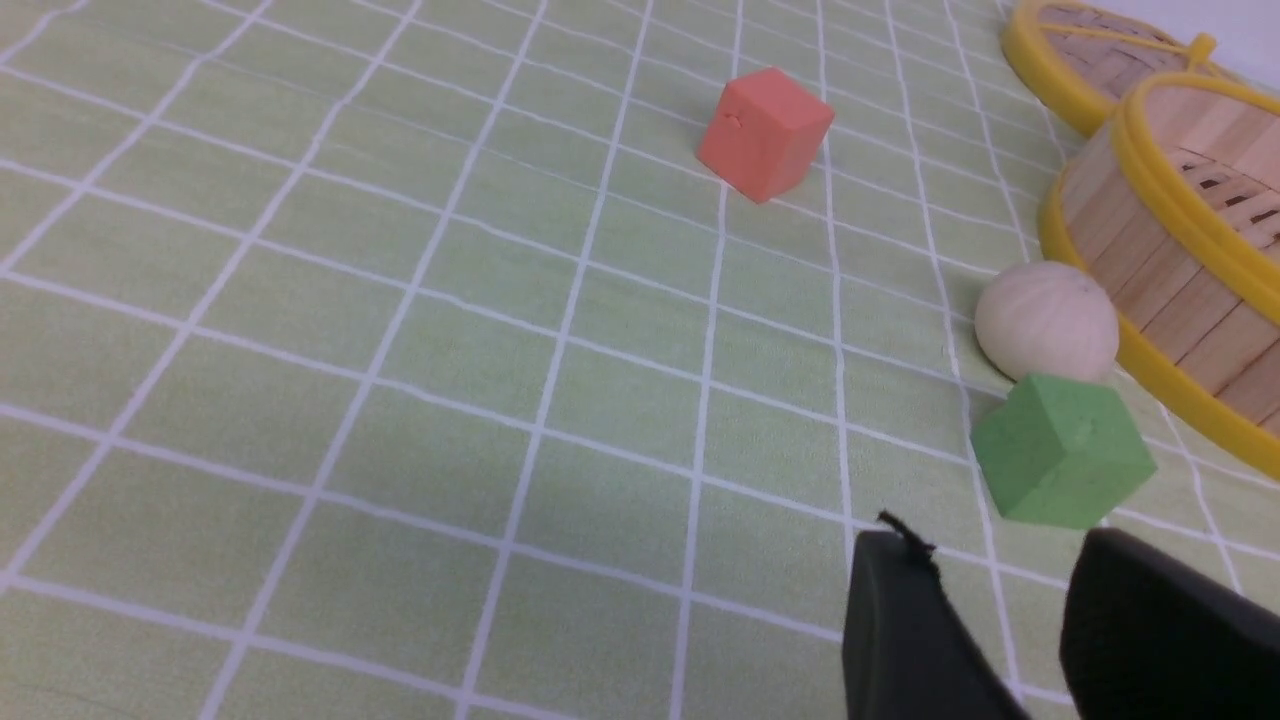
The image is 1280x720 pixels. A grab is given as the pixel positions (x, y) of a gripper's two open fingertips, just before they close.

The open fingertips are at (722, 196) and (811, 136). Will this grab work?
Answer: Yes

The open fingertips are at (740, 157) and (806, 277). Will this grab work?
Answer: No

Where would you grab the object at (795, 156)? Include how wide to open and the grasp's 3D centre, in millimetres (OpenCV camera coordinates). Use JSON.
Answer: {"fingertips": [[708, 116], [808, 193]], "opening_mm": 56, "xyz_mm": [47, -90, 375]}

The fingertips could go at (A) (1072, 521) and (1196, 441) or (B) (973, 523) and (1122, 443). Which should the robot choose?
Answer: B

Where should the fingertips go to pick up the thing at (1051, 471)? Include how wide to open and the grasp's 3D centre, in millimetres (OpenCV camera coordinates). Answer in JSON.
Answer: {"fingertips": [[970, 480], [1128, 503]], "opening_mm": 61, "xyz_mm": [131, 39, 292]}

